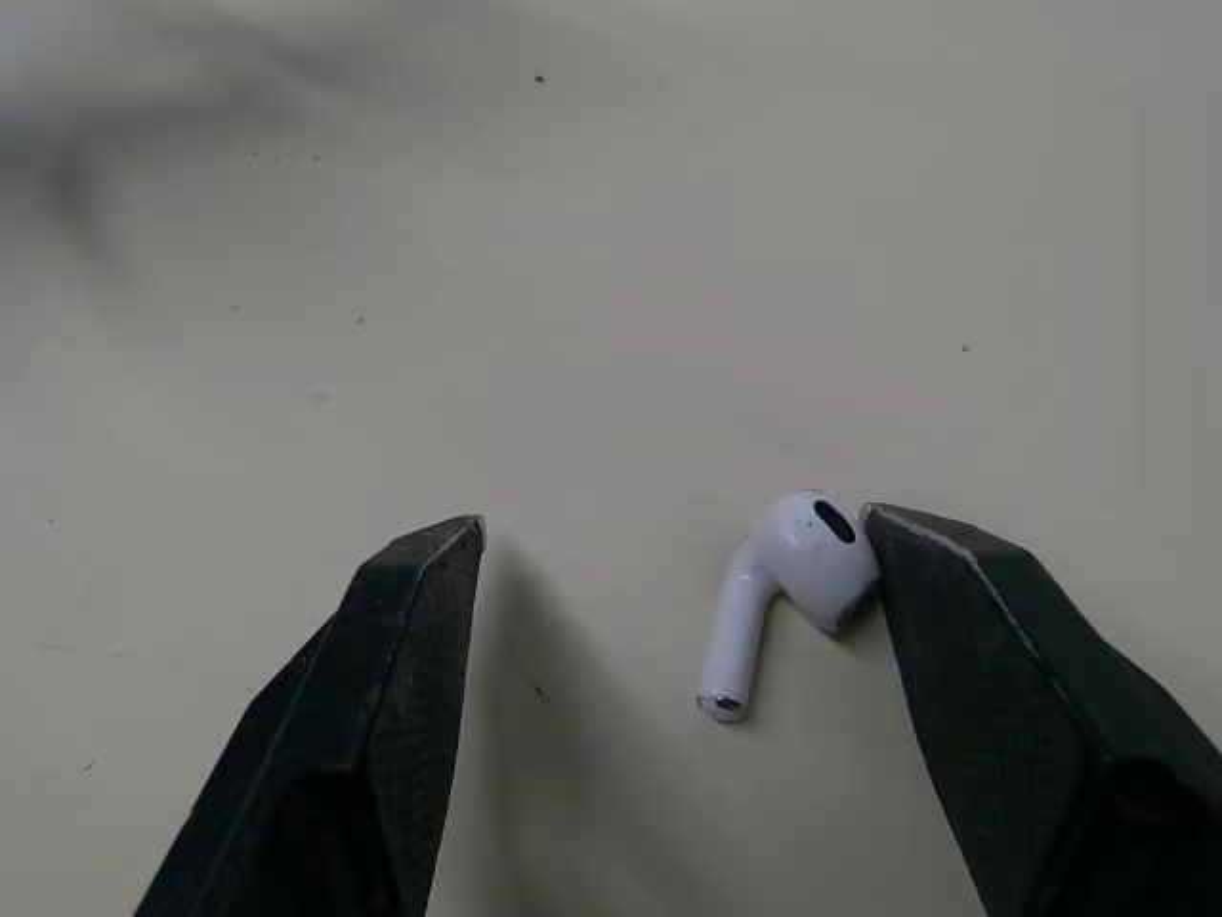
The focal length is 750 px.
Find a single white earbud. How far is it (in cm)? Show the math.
Pixel: (787, 583)
Edge pixels: (704, 709), (850, 509)
Apparent size = sqrt((850 - 704)^2 + (709 - 509)^2) = 248 px
Actual size ≈ 3.5 cm
Depth = focal length * actual size / apparent size = 750 * 3.5 / 248 = 10.6 cm
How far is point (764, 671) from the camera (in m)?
0.10
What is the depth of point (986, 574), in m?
0.07
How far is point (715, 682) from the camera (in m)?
0.10
